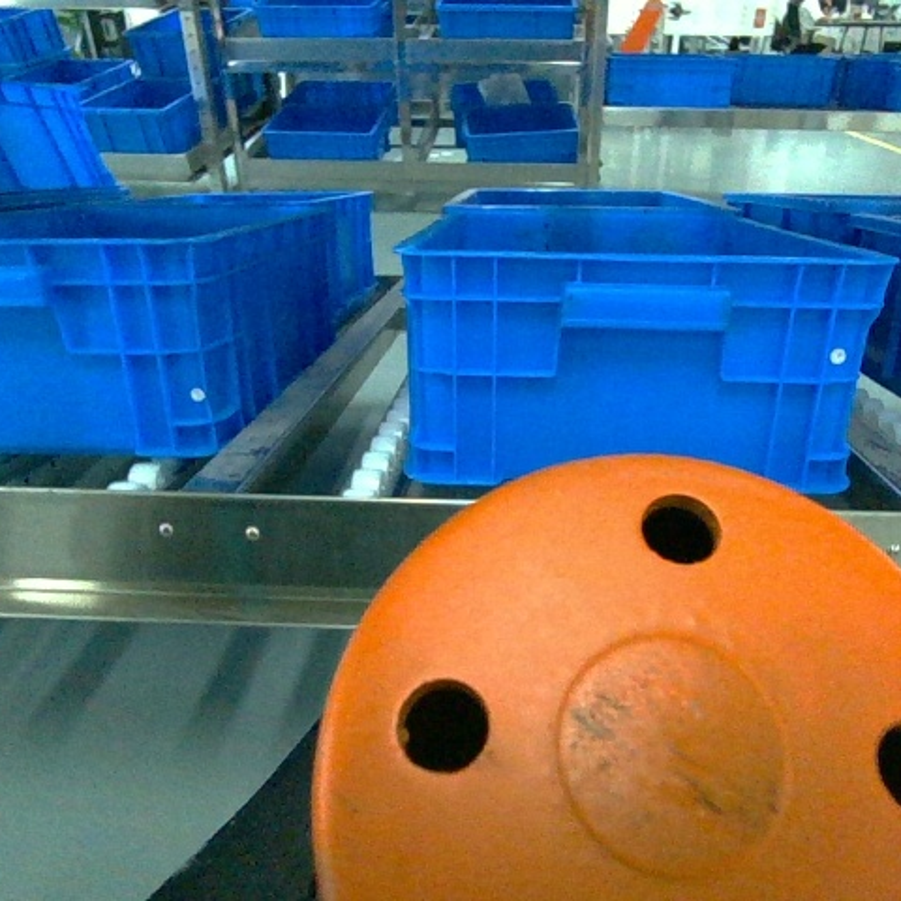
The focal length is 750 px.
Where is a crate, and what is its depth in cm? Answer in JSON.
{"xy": [577, 333], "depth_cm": 49.1}
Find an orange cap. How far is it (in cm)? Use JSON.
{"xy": [646, 680], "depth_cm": 6.8}
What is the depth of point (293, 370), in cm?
76.4
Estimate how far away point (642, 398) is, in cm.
51.0
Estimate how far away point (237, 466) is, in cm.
51.8
